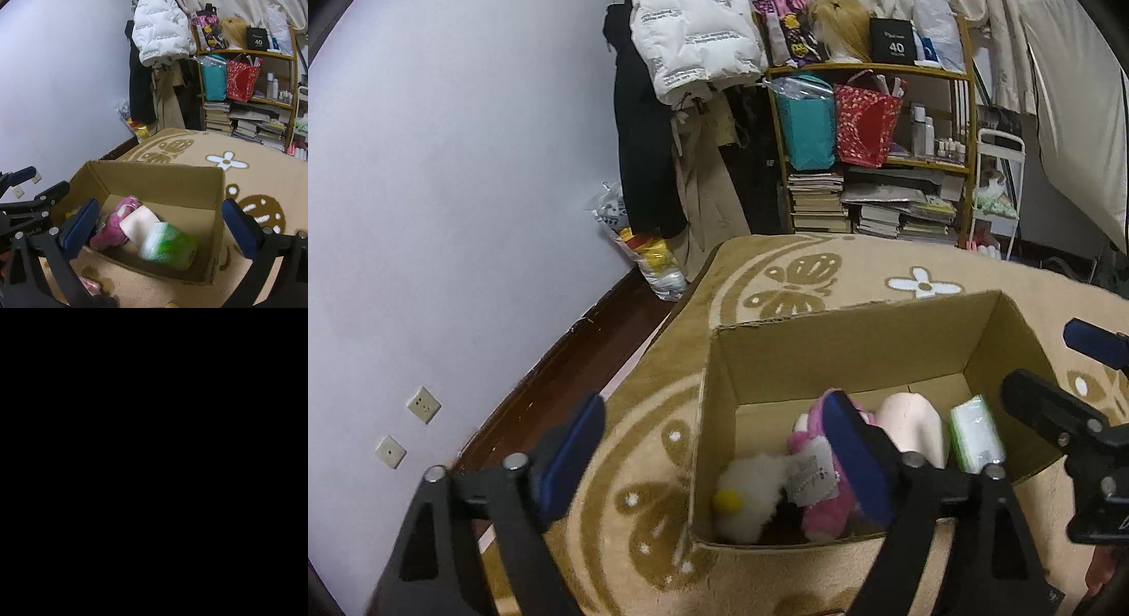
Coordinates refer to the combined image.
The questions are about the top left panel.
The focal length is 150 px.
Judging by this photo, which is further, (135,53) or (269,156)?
(135,53)

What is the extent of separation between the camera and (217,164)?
0.341 m

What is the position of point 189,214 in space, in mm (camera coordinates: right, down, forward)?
(65, 111, 246)

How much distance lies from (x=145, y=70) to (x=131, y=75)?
0.118 m

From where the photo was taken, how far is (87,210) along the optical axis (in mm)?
88

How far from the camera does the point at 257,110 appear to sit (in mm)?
822

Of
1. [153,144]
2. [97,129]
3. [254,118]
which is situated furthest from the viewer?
[97,129]

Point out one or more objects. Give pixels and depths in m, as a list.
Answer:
- green pack [173, 244]: 0.143 m
- box [161, 175]: 0.222 m

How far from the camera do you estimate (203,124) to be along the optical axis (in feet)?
3.617

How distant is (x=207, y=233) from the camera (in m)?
0.206

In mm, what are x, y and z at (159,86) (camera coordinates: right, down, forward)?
(38, -485, 968)

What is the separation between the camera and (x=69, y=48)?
727 mm

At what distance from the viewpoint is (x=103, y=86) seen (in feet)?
3.388

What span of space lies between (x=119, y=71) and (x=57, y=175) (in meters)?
0.986

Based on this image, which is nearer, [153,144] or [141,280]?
[141,280]

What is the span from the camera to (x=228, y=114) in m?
0.928

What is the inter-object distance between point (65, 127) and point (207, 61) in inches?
43.11

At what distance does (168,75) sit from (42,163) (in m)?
1.125
